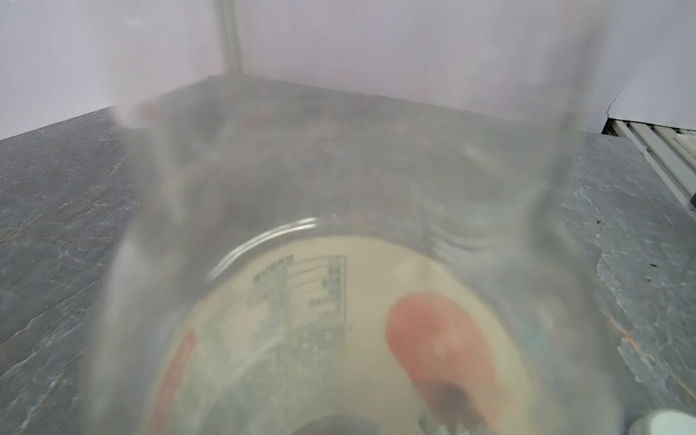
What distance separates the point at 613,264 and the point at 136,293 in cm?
32.8

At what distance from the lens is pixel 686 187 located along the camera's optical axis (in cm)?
33.1

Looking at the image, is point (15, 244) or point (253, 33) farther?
point (253, 33)

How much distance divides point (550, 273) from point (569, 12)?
1.328 ft

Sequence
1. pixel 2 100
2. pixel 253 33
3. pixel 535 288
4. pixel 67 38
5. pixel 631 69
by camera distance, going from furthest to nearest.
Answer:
1. pixel 253 33
2. pixel 631 69
3. pixel 67 38
4. pixel 2 100
5. pixel 535 288

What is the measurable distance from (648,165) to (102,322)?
1.735 ft

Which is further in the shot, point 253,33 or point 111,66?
point 253,33

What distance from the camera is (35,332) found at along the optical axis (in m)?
0.173

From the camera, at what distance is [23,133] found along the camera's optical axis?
36.6cm

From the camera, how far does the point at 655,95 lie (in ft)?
1.504

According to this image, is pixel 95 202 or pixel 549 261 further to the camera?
pixel 95 202

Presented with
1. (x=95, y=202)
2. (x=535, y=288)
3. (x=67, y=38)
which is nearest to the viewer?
(x=535, y=288)

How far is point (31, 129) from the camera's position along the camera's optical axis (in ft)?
1.322

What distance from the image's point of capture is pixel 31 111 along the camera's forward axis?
39.8 cm

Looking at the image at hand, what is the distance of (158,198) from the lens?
27.6cm

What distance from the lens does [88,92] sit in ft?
1.485

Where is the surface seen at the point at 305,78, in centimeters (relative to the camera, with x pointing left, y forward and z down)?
(8.3, 59.4, -25.7)

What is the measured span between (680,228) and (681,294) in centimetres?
9.1

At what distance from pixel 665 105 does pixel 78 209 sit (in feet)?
2.422

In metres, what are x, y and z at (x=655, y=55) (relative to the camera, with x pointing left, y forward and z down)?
(-0.428, 0.434, -0.213)

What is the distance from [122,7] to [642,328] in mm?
690

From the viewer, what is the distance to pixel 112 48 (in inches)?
18.32

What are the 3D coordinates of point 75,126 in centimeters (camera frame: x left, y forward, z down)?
(35.8, 38.8, -11.2)
